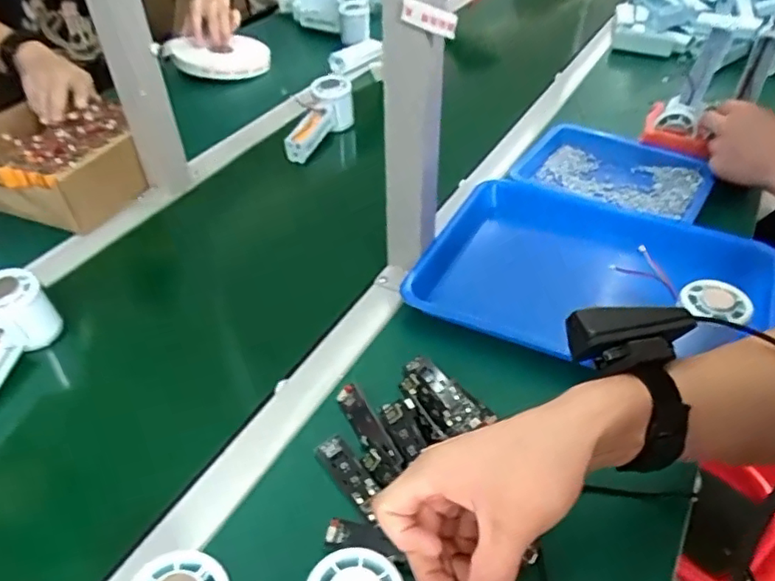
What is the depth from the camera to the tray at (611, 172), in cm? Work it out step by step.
Edges: (531, 148), (708, 195)
Physical size parallel to the image plane ≈ 23.5 cm
Size in the image = √((708 − 531)² + (195 − 148)²) = 183 px
Focal length ≈ 580 px
Depth = focal length × physical size / size in the image = 580 × 23.5 / 183 = 74.5 cm
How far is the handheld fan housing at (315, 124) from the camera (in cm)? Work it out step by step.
Edges: (284, 142), (352, 89)
Physical size parallel to the image plane ≈ 12.3 cm
Size in the image = √((352 − 284)² + (142 − 89)²) = 86 px
Depth = focal length × physical size / size in the image = 580 × 12.3 / 86 = 83.0 cm
